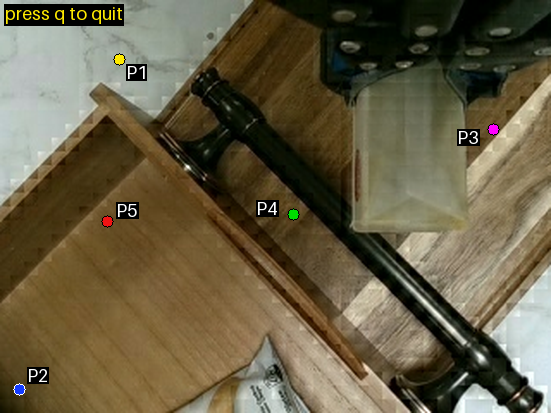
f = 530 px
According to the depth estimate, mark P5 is 44.6 cm from the camera.
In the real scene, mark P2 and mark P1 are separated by 29.4 cm, point to point.
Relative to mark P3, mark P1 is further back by 8.9 cm.
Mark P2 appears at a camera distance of 44.0 cm.
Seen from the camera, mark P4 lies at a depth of 42.8 cm.
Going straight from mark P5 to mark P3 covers 31.7 cm.
